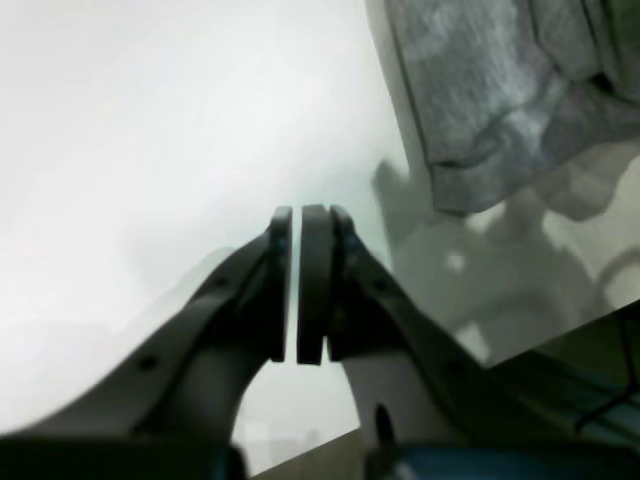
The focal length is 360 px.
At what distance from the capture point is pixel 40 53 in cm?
12.5

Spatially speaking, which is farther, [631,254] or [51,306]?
[631,254]

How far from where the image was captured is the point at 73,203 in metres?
0.13

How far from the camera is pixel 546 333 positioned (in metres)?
0.22

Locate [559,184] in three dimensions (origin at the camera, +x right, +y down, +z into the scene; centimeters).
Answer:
(13.3, -3.1, 20.3)

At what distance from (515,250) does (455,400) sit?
16.9 cm

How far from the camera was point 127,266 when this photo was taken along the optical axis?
0.14 meters

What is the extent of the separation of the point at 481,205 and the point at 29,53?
0.19 metres

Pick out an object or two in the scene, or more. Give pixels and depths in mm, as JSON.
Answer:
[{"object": "T-shirt", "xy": [499, 99], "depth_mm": 167}]

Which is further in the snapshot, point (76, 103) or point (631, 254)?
point (631, 254)

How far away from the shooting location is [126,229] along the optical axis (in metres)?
0.14

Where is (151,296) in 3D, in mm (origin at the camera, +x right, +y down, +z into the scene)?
(-69, 23, 145)

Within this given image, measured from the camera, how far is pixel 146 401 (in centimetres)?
5.3

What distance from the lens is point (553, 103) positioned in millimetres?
182

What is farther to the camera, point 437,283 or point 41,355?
point 437,283

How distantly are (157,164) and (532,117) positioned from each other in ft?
0.57

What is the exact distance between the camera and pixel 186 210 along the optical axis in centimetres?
14.5

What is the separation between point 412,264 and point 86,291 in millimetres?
143
